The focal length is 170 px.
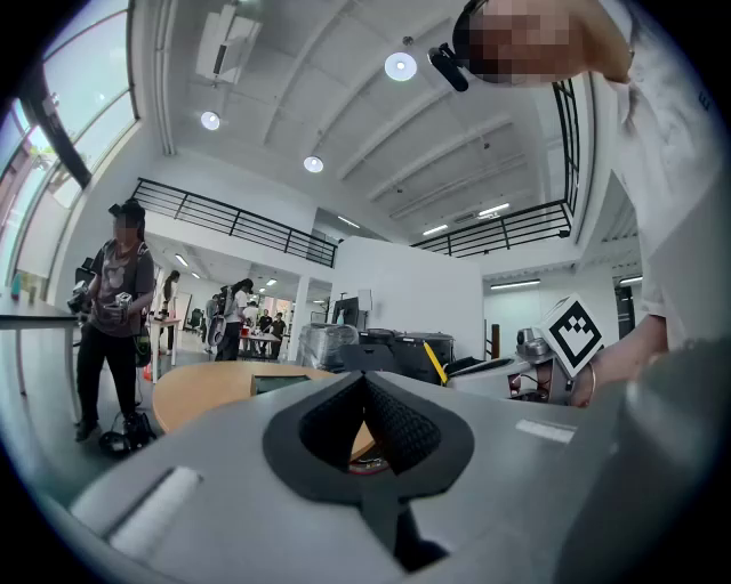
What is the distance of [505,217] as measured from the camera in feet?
10.236

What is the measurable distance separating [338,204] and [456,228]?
4.808m

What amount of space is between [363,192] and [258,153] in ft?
12.829

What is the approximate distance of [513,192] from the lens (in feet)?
14.741

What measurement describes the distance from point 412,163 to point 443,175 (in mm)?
1110

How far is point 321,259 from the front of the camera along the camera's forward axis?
515.2 cm

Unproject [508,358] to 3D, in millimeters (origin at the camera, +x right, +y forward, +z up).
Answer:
(193, 184, -93)

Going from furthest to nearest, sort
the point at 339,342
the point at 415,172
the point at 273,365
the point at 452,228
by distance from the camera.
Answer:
the point at 452,228 > the point at 415,172 > the point at 339,342 > the point at 273,365

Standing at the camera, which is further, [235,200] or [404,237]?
[404,237]

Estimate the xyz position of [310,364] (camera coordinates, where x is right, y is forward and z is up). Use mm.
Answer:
(-558, 1622, -760)

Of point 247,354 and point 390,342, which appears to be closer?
point 390,342

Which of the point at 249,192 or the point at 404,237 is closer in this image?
the point at 249,192

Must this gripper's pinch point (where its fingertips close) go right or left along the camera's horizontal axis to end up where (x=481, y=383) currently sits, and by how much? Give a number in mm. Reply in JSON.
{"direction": "right", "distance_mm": 125}

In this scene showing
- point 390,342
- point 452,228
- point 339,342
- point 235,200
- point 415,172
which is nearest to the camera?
point 339,342

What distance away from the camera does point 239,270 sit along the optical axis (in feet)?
15.854

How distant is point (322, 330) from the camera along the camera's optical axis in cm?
167.7

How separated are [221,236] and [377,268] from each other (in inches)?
147.03

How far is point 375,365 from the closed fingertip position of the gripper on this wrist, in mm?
1256

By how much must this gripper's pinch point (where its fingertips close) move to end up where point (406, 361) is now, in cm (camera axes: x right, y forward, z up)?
(41.0, 155.9, -68.1)

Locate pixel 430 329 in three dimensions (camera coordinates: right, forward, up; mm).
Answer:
(948, 2404, -579)

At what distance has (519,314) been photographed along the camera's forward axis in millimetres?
3299

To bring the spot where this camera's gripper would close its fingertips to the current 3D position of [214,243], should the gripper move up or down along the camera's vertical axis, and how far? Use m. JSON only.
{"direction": "up", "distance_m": 1.117}

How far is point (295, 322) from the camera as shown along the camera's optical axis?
14.188 feet

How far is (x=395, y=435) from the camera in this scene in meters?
0.072

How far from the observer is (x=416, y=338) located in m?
1.619

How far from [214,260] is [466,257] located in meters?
6.917

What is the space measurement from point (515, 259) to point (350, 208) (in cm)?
534.1
